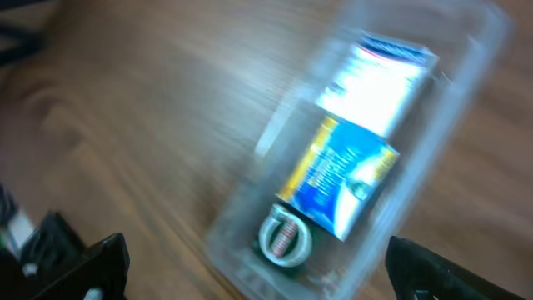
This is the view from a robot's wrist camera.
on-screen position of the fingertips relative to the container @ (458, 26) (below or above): Below.
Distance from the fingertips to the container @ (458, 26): 38.2 centimeters.
